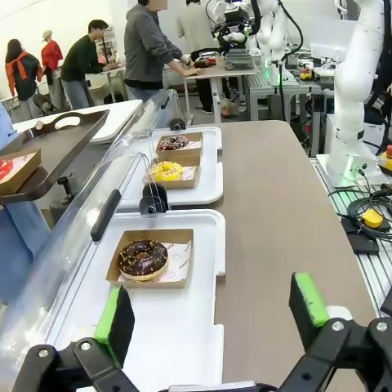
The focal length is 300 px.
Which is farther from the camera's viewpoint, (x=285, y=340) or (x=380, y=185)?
(x=380, y=185)

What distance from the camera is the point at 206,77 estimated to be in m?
2.047

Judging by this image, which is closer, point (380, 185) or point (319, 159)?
point (380, 185)

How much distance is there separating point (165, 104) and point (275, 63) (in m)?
1.924

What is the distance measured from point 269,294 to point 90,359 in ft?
1.376

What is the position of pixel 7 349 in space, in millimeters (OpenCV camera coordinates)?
(-199, 162, 238)

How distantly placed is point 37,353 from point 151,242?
18.27 inches

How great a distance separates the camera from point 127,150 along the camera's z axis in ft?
1.891

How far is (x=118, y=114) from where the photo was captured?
4.788 ft

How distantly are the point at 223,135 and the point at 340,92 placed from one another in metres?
0.427

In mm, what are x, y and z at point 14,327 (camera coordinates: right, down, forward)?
(-197, 143, 258)

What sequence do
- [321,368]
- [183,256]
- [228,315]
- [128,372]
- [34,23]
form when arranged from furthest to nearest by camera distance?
[34,23] > [183,256] > [228,315] > [128,372] > [321,368]

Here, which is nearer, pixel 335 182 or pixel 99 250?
pixel 99 250

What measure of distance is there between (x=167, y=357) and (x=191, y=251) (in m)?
0.204

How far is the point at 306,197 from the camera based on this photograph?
668 mm

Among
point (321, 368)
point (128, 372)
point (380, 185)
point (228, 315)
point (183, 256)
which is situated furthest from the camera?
point (380, 185)

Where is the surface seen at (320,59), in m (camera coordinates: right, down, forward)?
(1.105, -1.202, 2.266)

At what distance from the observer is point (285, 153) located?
0.858 metres

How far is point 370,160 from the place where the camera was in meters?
0.921

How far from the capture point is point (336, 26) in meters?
1.956

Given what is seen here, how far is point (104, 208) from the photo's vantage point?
357 millimetres

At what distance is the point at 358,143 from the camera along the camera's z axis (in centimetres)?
89.2

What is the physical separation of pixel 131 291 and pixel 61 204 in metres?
1.334
